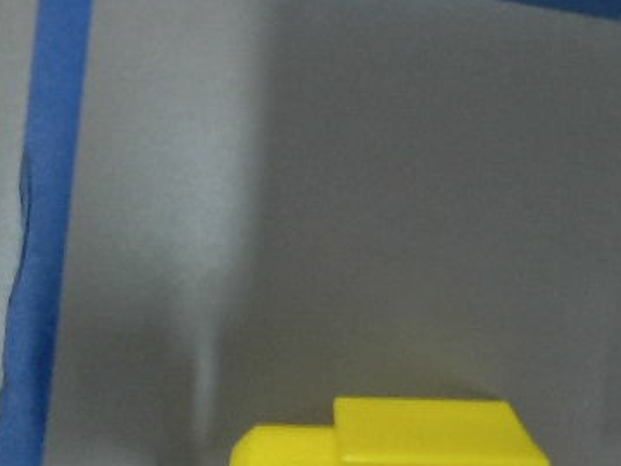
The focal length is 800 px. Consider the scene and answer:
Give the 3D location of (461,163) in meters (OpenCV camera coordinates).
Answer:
(0.030, -0.014, 0.160)

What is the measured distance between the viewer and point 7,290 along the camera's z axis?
0.162m

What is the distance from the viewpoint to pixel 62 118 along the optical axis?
0.157m

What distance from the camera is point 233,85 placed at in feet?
0.515

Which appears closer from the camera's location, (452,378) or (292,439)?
(292,439)

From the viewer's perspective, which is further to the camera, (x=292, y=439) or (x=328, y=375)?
(x=328, y=375)

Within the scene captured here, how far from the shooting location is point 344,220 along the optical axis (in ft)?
0.530

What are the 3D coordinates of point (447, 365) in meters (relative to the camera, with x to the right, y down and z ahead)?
(0.029, 0.028, 0.167)

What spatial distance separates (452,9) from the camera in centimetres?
15.6

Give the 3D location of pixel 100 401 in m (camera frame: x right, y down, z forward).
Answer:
(-0.043, 0.035, 0.166)

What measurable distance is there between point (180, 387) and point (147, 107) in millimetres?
57

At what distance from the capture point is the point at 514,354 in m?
0.167

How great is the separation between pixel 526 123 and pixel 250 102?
55mm

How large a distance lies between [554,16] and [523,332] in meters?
0.064

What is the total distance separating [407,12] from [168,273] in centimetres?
7.0

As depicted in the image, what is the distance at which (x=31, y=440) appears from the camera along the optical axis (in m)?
0.167

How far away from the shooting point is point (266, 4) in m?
0.155

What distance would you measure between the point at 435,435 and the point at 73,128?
0.090 metres

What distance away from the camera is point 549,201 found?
16.2 cm

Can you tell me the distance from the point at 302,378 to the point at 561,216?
63 mm
